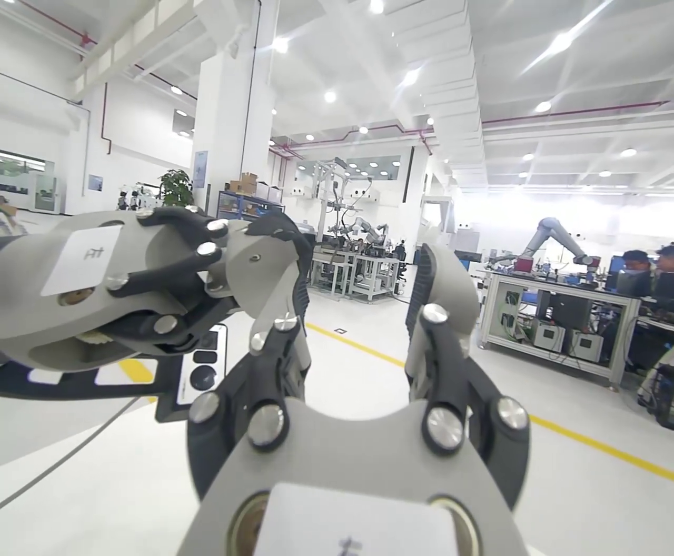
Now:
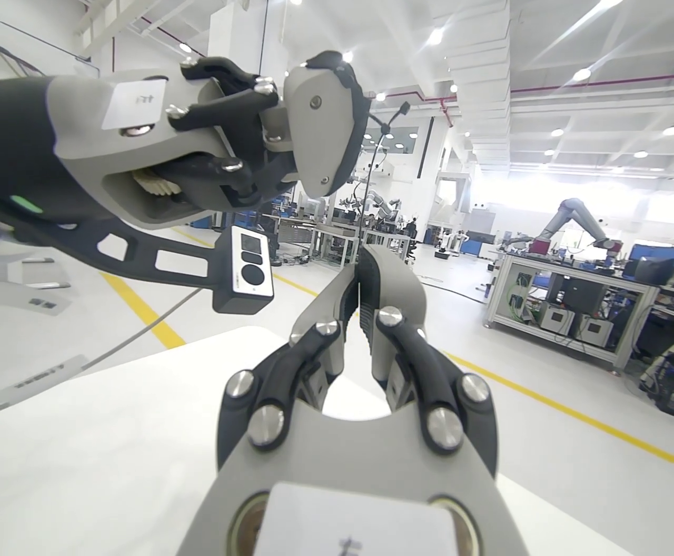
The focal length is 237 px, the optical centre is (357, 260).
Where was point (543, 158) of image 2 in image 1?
[518, 180]
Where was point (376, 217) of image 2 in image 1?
[365, 241]
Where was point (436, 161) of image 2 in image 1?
[420, 186]
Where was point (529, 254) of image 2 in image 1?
[514, 272]
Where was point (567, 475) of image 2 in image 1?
[576, 506]
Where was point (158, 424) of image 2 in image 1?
[126, 499]
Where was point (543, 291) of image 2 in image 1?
[533, 308]
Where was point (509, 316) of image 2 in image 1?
[503, 336]
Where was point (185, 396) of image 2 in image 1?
[156, 463]
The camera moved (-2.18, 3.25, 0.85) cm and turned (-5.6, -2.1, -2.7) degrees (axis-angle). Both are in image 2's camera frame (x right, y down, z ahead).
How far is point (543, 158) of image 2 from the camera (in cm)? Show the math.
In image 1: (518, 180)
Lens distortion: small
Without the rotation = (518, 180) rotated by (5.6, 2.1, 2.7) degrees = (542, 159)
Shift in x = 542 − 543 = -1 px, too small to triangulate
Depth ≈ 639.7 cm
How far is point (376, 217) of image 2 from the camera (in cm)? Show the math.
In image 1: (365, 241)
Lens distortion: small
Without the rotation = (365, 241) rotated by (5.6, 2.1, 2.7) degrees = (375, 218)
Shift in x = 375 − 376 = -1 px, too small to triangulate
Depth ≈ 440.9 cm
